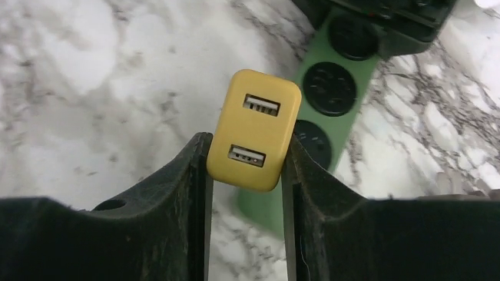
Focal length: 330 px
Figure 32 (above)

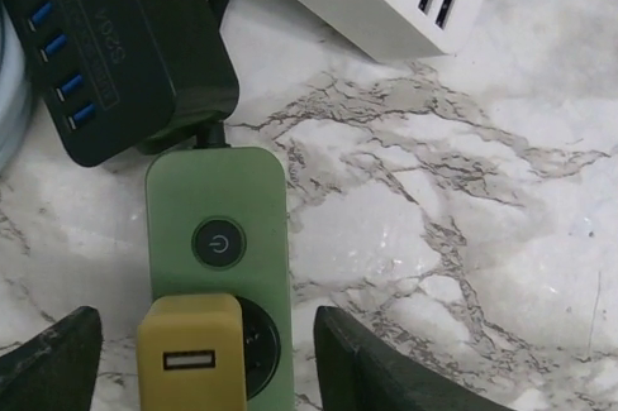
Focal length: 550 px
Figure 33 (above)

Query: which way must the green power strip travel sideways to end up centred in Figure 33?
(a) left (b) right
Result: (b)
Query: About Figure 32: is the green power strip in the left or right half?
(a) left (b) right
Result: (b)
